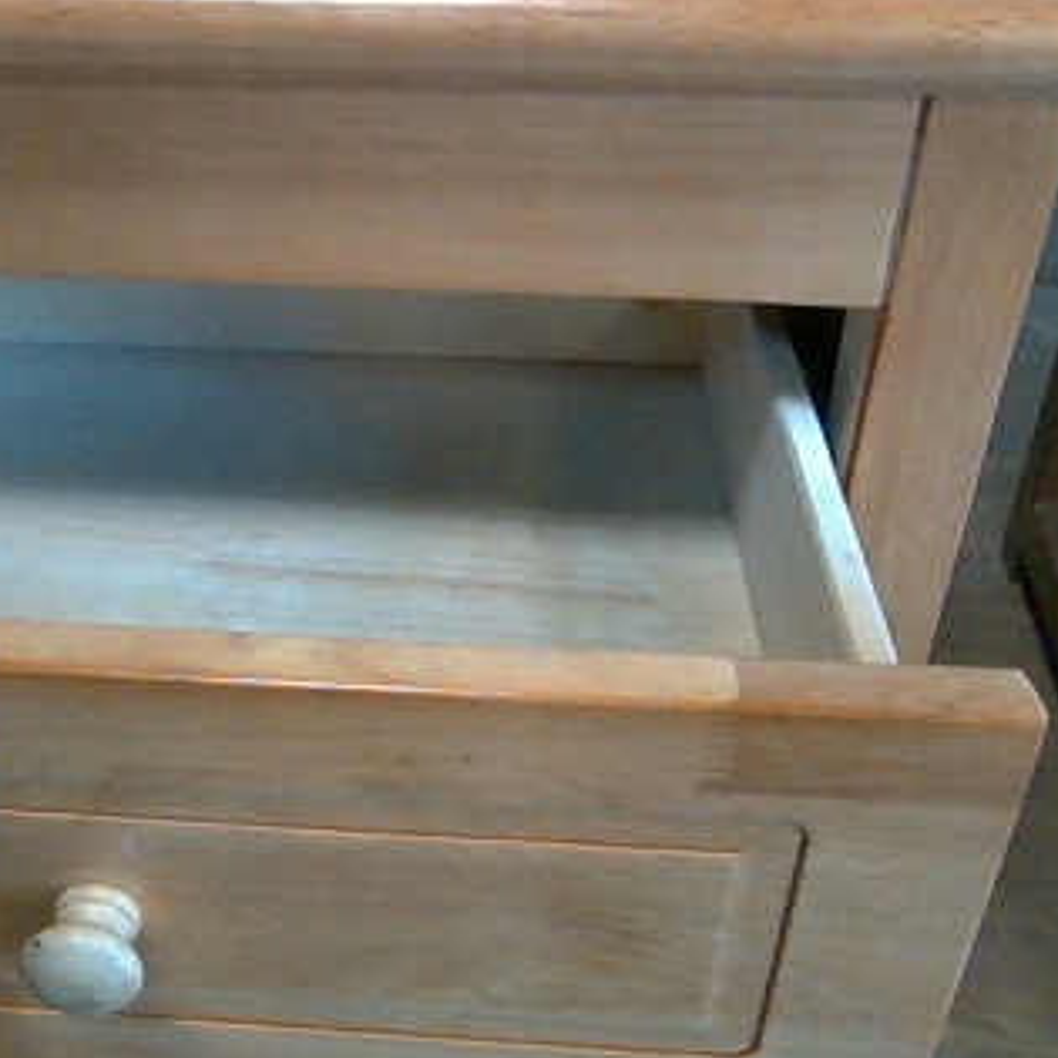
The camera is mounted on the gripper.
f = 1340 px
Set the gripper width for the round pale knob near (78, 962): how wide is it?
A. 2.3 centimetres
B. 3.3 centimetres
A. 2.3 centimetres
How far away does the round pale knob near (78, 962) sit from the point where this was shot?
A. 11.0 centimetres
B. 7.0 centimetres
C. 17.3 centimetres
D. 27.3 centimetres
D. 27.3 centimetres
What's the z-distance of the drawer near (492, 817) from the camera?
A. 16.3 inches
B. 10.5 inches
B. 10.5 inches
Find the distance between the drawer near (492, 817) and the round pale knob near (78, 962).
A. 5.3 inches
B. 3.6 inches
B. 3.6 inches
